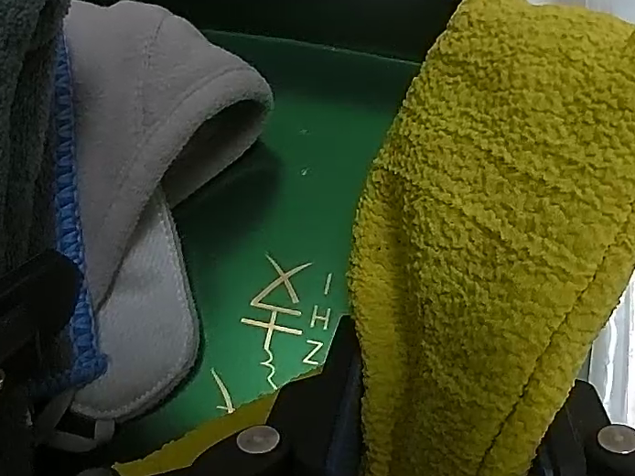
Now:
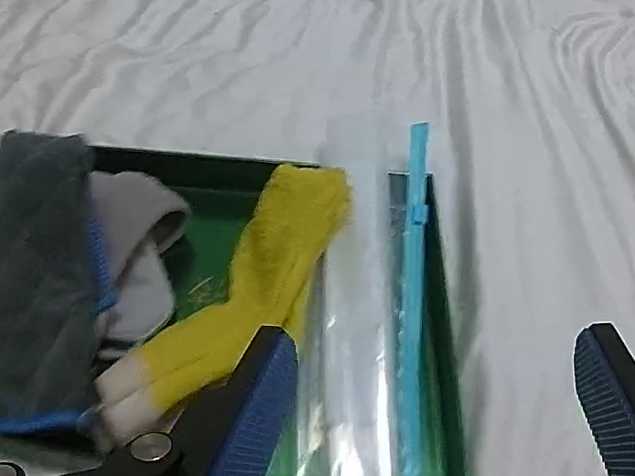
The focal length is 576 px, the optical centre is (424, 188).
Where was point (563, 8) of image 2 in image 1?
out of view
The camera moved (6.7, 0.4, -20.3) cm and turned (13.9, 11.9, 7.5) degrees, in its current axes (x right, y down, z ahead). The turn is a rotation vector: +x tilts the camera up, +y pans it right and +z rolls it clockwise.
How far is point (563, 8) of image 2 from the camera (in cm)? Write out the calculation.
Match in image 1: out of view, so can't triangulate
Depth ≈ 67.1 cm
